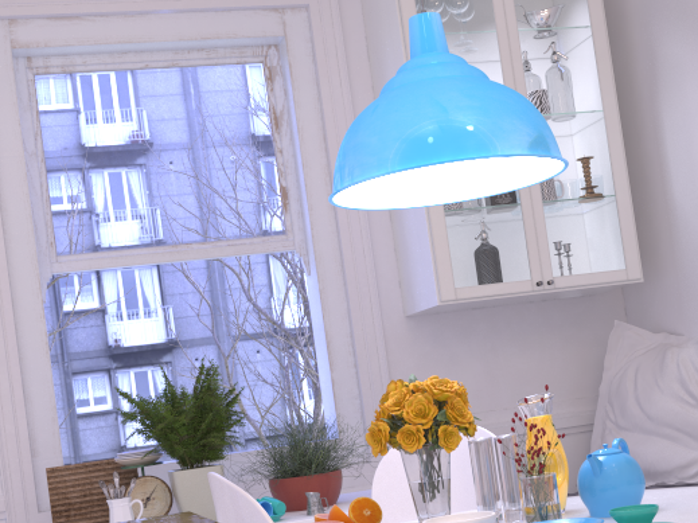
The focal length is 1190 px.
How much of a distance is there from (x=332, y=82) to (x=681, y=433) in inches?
73.1

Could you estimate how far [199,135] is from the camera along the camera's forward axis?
15.3 feet

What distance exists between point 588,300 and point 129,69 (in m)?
2.02

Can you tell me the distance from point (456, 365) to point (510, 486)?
6.84 ft

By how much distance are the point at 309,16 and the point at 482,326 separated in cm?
137

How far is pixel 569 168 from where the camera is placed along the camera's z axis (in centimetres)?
444

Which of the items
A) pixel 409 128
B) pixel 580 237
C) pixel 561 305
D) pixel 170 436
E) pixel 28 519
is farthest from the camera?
pixel 561 305

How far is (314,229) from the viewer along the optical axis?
460 cm

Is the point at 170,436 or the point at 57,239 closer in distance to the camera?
the point at 170,436

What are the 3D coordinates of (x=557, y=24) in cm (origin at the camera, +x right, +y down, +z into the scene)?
(77, -87, 452)

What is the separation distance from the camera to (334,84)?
4.66 metres

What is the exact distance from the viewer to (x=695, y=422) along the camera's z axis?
4.22 metres

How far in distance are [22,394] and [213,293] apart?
364 centimetres

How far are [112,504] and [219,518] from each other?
138 cm

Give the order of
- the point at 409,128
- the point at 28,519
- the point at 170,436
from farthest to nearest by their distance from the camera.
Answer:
the point at 28,519, the point at 170,436, the point at 409,128

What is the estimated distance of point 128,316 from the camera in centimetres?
764

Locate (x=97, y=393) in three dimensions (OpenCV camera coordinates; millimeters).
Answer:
(-1592, 835, 7515)

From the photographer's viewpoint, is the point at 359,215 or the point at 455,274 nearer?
the point at 455,274

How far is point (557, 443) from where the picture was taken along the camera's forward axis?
2423 millimetres

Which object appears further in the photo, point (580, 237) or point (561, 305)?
point (561, 305)

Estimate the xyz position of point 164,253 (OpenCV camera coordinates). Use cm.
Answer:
(-70, -3, 453)

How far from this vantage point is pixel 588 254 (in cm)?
441

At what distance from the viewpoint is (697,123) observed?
4.26m
